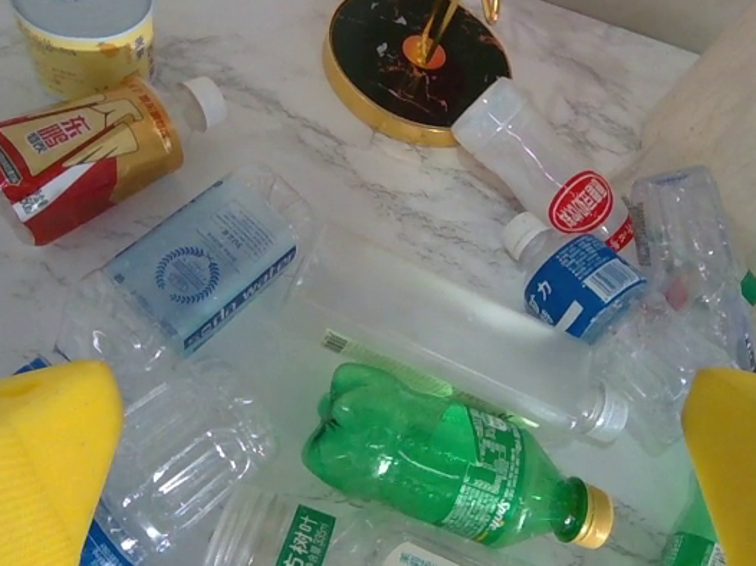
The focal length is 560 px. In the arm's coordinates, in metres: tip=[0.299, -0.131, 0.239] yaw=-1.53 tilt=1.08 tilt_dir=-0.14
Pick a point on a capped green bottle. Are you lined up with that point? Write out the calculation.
Capped green bottle: pixel (441, 460)
Where the gripper would land if lowered vertically: (262, 490)
Error right in the picture ~ 0.078 m
Error up in the picture ~ 0.014 m
Picture right, in the arm's axes = (cos(yaw), sin(yaw)) = (cos(-1.53), sin(-1.53)) = (0.041, -0.999)
Picture up, in the arm's axes = (-sin(yaw), cos(yaw)) = (0.999, 0.041)
Move = error right * picture right + error up * picture up = 0.078 * (0.041, -0.999) + 0.014 * (0.999, 0.041) = (0.017, -0.077) m
Target = tip + move = (0.299, -0.131) + (0.017, -0.077) = (0.316, -0.208) m
Length of the move = sqrt(0.017**2 + (-0.077)**2) = 0.079 m
Lined up (within 0.02 m)? 0.079 >= 0.02, so no
